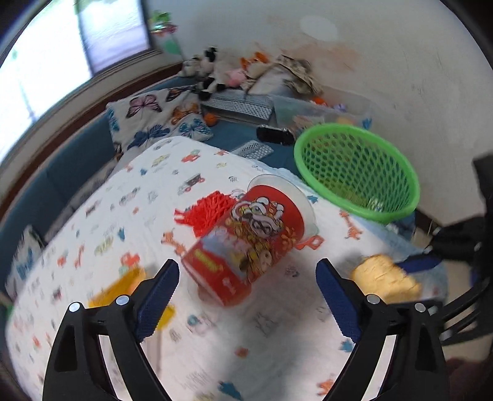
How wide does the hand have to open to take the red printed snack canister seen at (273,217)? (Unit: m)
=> That'd be about 0.061 meters.
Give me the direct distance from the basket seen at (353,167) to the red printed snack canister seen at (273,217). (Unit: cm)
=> About 39.5 centimeters, straight-line.
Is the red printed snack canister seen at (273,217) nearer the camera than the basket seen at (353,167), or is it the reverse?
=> The red printed snack canister, I think.
